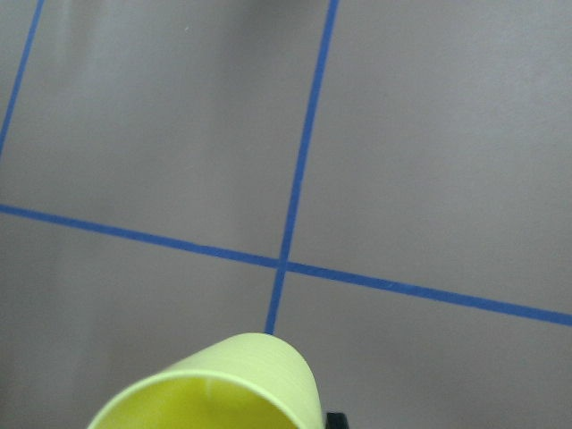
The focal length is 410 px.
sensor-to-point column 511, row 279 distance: 37 cm
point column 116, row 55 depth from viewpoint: 51 cm
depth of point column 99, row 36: 52 cm
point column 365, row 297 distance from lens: 40 cm
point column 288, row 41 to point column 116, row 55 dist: 22 cm
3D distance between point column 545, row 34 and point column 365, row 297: 31 cm
